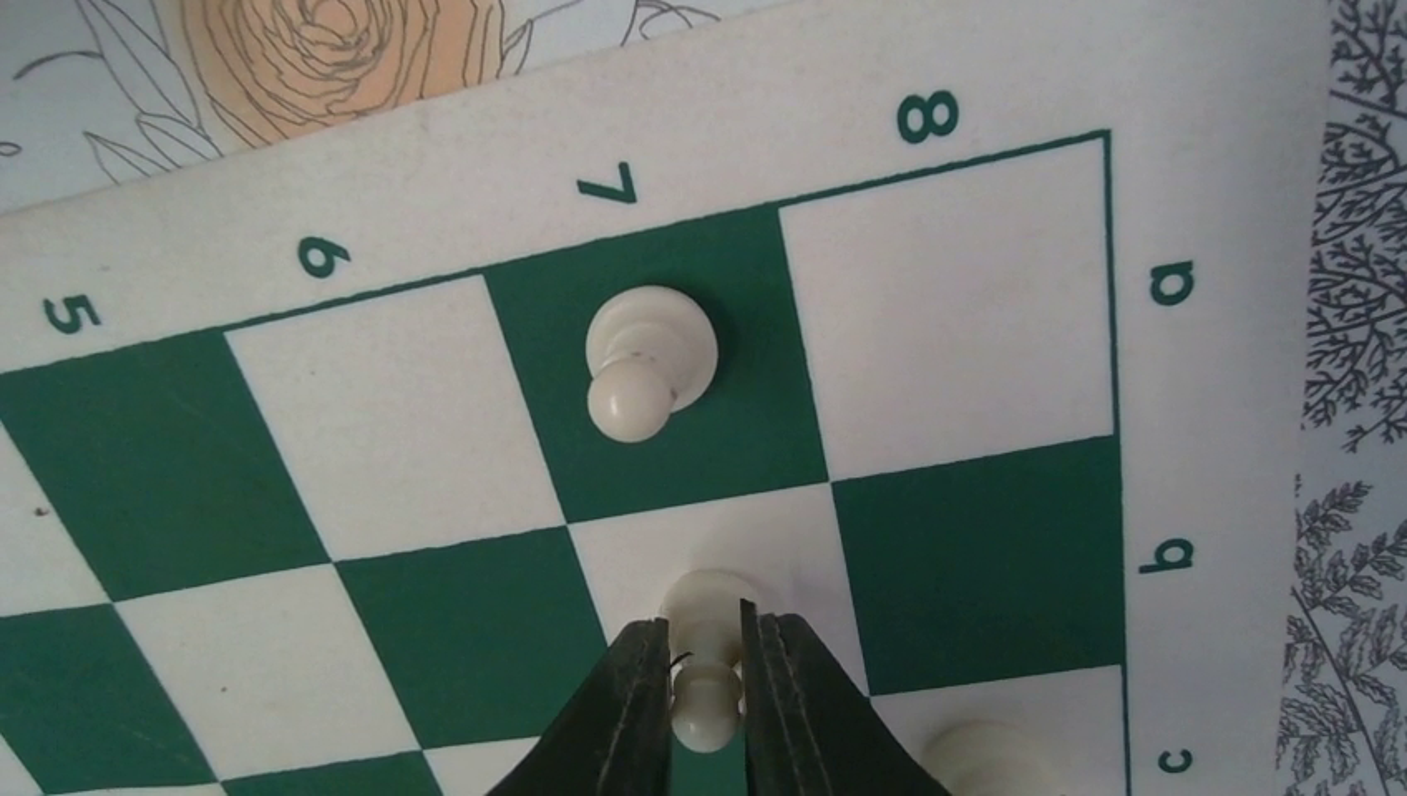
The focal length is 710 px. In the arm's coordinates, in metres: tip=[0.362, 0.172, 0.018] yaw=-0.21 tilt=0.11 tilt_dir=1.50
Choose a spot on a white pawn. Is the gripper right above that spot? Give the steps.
White pawn: pixel (704, 695)
Going straight down, the gripper lands at: (721, 657)
Offset right in the image: about -0.002 m
Offset up in the image: about 0.003 m
Image right, in the arm's axes = (cos(yaw), sin(yaw)) = (cos(-0.21), sin(-0.21)) = (0.978, -0.208)
Image up, in the arm's axes = (-sin(yaw), cos(yaw)) = (0.208, 0.978)
Move = offset right * image right + offset up * image up = -0.002 * (0.978, -0.208) + 0.003 * (0.208, 0.978) = (-0.001, 0.003) m
New position = tip + move = (0.362, 0.172) + (-0.001, 0.003) = (0.361, 0.175) m
Distance to move = sqrt((-0.001)^2 + 0.003^2) = 0.003 m
Lined up (within 0.02 m)? 0.003 < 0.02, so yes
